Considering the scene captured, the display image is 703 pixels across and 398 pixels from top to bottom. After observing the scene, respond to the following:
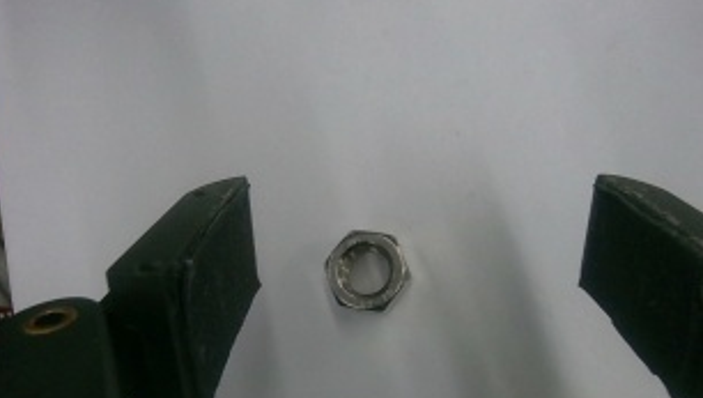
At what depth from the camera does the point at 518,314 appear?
0.13m

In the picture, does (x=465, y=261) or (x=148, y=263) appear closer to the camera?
(x=148, y=263)

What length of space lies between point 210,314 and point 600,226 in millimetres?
72

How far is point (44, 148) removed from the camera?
0.17m

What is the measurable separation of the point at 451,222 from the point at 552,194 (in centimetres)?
3.0

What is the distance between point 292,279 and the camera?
0.14 metres

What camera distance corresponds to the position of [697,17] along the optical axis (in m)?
0.15

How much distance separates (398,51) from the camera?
16.0 cm

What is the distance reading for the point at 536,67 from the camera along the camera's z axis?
0.15 metres

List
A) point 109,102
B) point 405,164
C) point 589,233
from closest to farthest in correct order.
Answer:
point 589,233 → point 405,164 → point 109,102

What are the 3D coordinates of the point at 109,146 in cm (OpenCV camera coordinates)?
(-7.8, -1.7, 16.7)

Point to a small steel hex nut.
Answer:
(366, 270)

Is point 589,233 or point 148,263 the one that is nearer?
point 148,263

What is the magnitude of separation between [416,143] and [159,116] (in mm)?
84

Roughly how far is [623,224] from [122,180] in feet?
0.47

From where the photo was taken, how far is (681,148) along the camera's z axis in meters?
0.14

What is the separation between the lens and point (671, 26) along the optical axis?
14.9cm

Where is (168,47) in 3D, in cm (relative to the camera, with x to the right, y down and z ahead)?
(-6.1, -5.1, 17.4)
